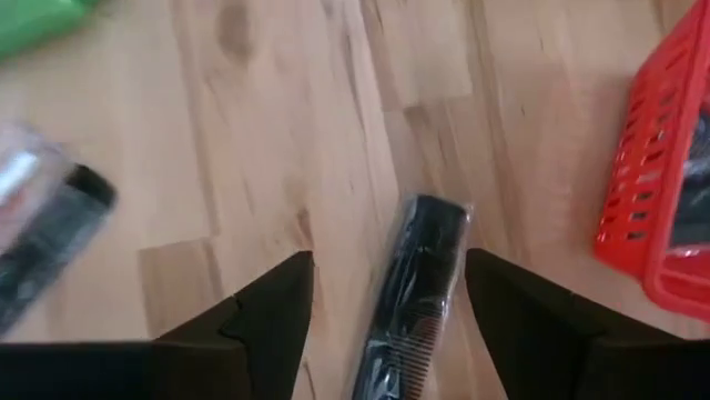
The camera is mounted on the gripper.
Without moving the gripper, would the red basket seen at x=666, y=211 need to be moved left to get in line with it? yes
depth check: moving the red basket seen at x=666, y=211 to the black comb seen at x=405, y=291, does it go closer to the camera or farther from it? farther
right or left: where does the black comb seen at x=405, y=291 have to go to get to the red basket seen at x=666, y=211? right
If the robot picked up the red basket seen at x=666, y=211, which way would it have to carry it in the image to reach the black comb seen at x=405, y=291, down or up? down
